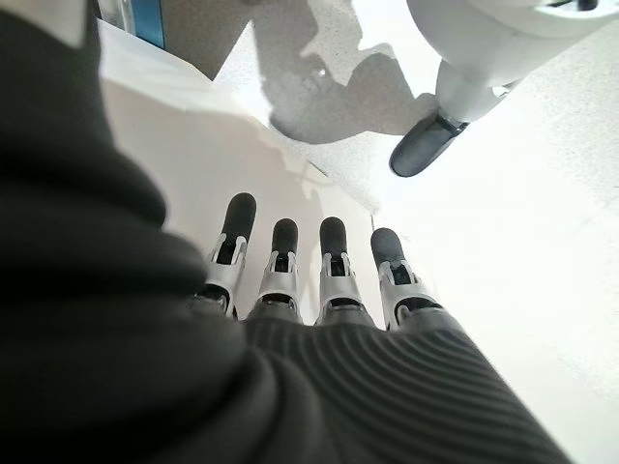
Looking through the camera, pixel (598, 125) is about 432 mm away.
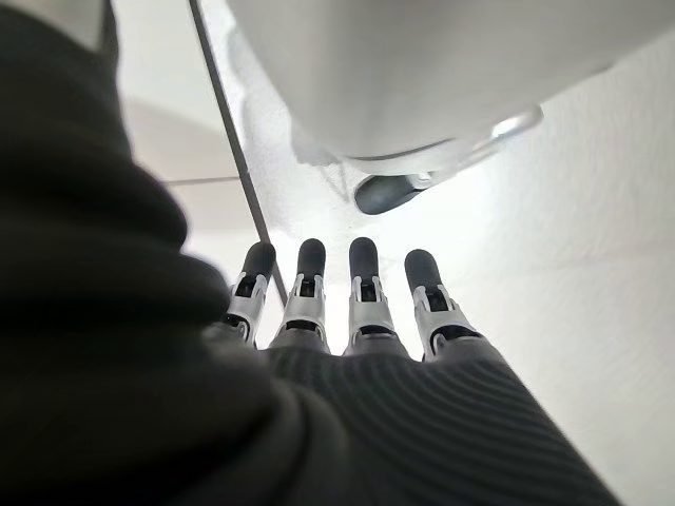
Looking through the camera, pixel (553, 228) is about 527 mm away.
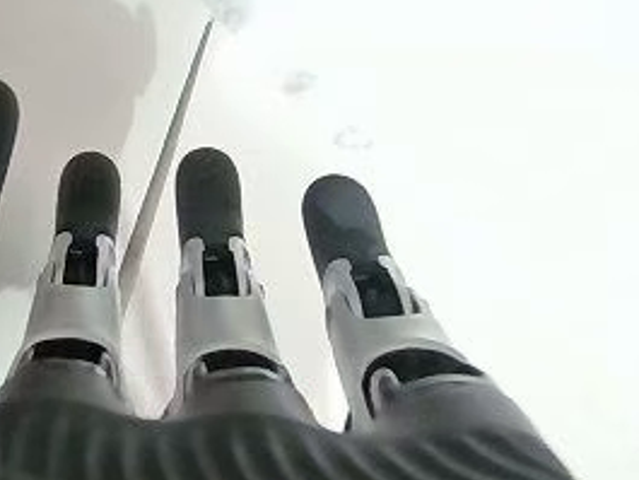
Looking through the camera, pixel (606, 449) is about 728 mm away.
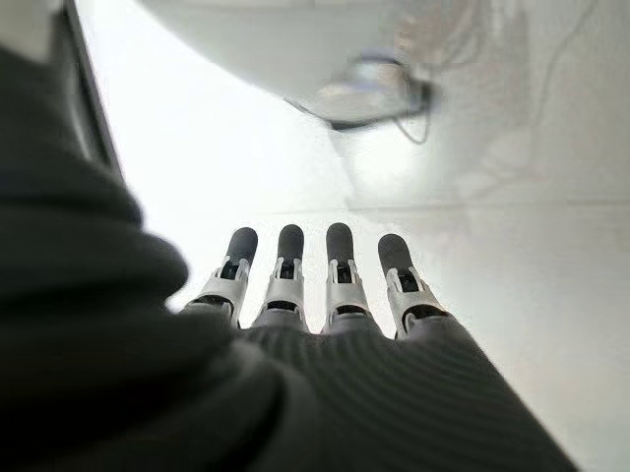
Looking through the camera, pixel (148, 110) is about 571 mm away.
